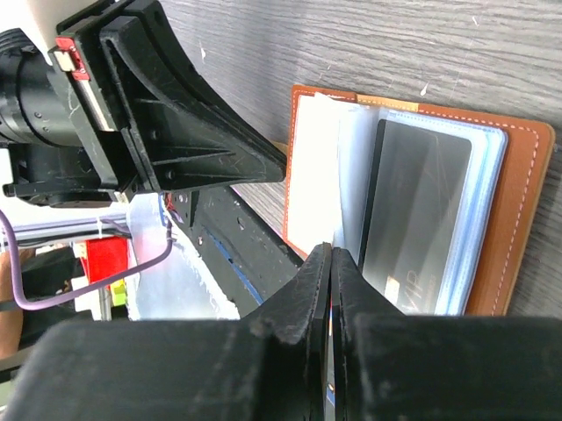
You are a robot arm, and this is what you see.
The gap from the gripper tips to the card holder at x=530, y=136 is around 8 centimeters.
